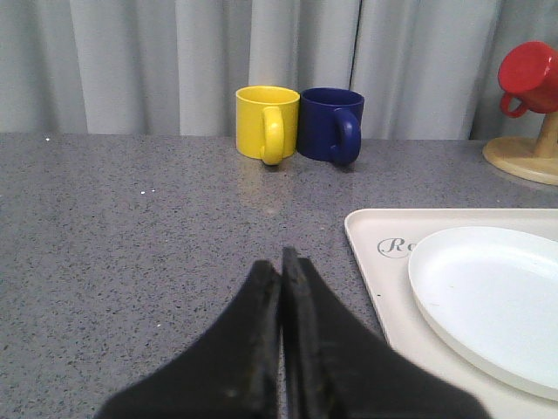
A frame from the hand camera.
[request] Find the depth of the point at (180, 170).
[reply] Looks like 21.8 inches.
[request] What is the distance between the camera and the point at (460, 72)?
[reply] Somewhere near 25.0 inches.
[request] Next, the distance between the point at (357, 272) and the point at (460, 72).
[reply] I'd say 16.0 inches.
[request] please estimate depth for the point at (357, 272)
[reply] The point at (357, 272) sits about 15.0 inches away.
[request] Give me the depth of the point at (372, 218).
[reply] 18.0 inches from the camera.
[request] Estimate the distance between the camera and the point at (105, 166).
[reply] Its depth is about 21.8 inches.
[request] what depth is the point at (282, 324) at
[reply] Estimated at 4.4 inches.
